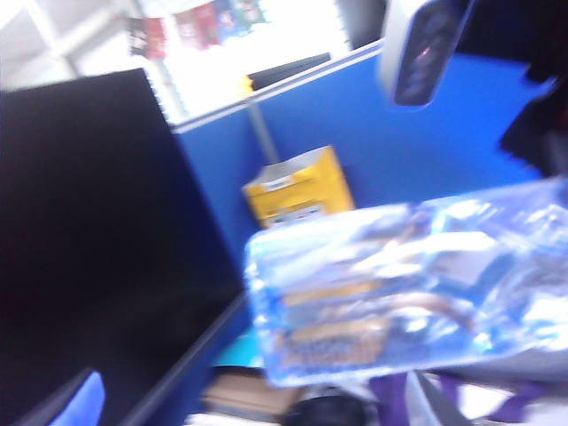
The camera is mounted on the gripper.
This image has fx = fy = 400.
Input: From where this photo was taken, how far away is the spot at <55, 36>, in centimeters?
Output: 239.6 cm, roughly.
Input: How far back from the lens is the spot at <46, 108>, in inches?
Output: About 17.0 in.
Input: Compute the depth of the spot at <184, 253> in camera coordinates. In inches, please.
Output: Estimated at 22.0 in.
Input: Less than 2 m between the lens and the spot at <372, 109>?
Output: yes
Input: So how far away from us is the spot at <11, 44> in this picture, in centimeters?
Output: Somewhere near 244.8 cm.
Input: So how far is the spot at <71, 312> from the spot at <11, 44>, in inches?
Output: Straight line: 107.0 in.
